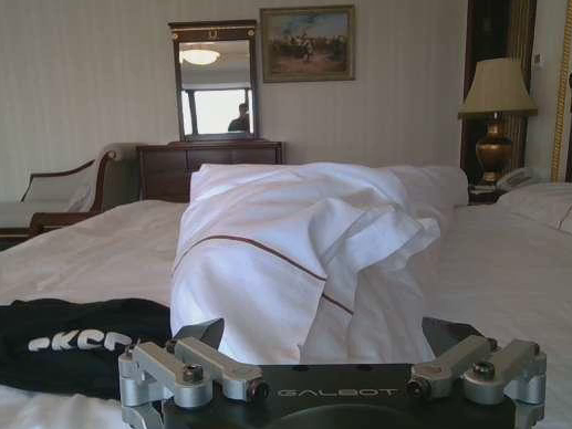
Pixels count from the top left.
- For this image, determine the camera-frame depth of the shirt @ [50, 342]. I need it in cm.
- 60.4 cm.
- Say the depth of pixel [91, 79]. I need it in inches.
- 151.4 in.
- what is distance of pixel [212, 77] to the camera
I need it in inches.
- 147.6 in.
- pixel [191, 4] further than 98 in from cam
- Yes.
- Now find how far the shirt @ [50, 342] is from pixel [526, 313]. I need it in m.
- 0.794 m.
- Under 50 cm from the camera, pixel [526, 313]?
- No.
